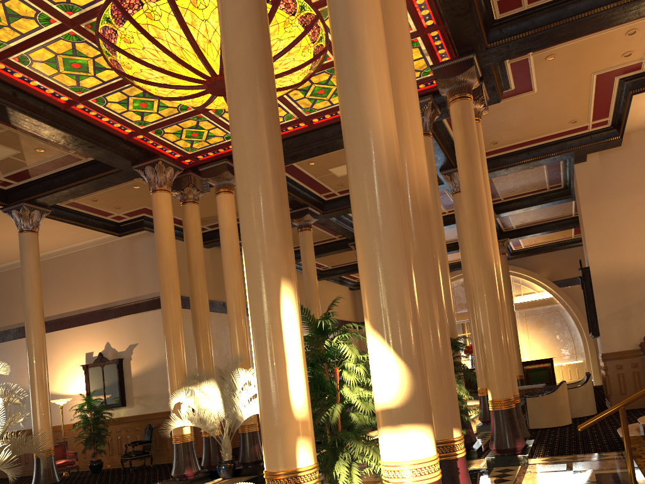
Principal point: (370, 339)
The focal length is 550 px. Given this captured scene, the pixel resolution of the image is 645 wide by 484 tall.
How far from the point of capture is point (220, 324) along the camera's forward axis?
53.2ft

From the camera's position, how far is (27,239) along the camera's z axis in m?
11.1

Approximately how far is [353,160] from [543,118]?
9.08 meters

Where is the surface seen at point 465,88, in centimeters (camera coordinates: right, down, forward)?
(141, -369, 805)

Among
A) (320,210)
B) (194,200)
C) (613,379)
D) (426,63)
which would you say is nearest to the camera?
(426,63)

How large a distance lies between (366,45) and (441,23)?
4.87 metres

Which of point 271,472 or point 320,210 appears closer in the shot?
point 271,472

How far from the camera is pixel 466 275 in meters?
12.2

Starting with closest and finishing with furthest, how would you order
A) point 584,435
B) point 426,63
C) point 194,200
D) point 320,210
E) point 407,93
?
point 407,93 < point 426,63 < point 584,435 < point 194,200 < point 320,210

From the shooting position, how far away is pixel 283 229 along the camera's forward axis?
12.1 feet

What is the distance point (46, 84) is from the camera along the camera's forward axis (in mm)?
7690

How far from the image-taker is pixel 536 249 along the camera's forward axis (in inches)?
920

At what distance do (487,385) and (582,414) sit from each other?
526 cm

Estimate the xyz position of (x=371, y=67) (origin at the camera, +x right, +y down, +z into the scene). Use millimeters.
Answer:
(16, -1693, 3412)

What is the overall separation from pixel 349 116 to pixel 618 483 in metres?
4.68

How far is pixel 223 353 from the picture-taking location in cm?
1612

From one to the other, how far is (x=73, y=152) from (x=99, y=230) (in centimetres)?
375

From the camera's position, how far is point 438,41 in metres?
7.97

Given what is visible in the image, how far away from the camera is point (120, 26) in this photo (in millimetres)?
6485

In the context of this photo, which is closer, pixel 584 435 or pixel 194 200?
pixel 584 435

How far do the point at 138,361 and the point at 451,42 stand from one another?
434 inches

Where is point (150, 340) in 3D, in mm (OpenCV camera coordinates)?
(-5656, 26, 14422)
